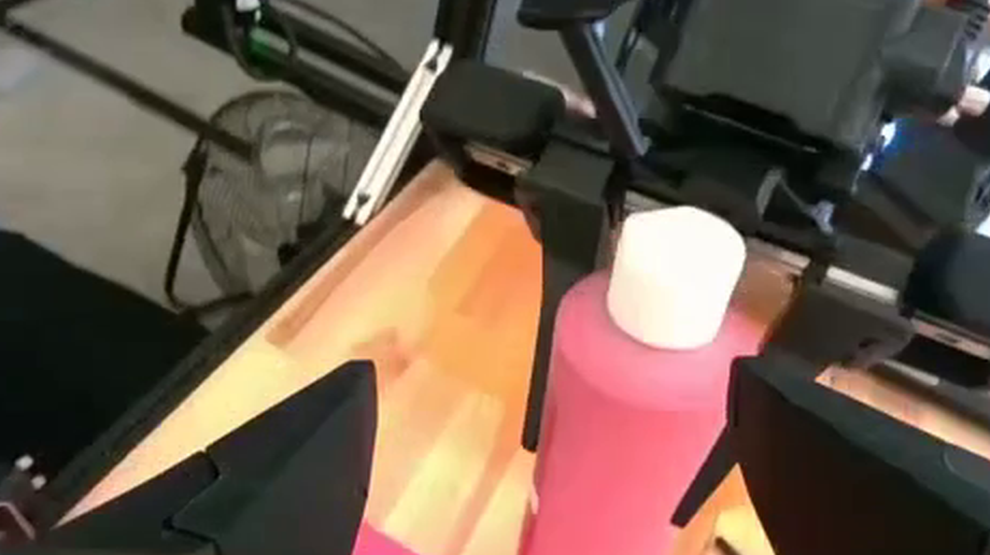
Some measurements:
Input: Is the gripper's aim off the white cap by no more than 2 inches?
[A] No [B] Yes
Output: [B] Yes
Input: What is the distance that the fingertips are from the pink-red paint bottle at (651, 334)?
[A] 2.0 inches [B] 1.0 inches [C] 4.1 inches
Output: [A] 2.0 inches
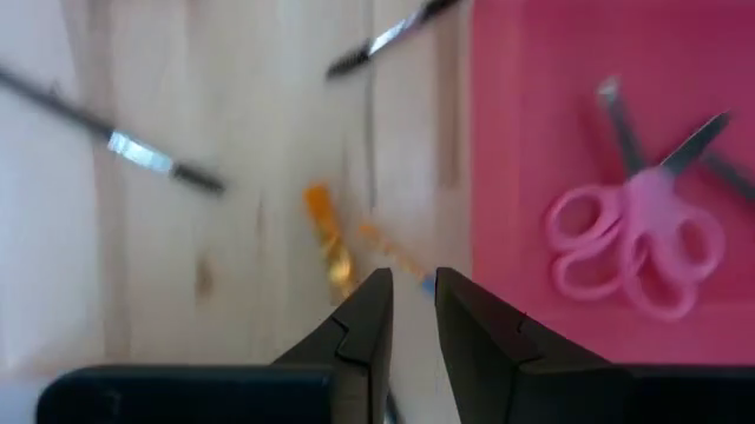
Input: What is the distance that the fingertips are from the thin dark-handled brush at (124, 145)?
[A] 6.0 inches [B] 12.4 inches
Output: [A] 6.0 inches
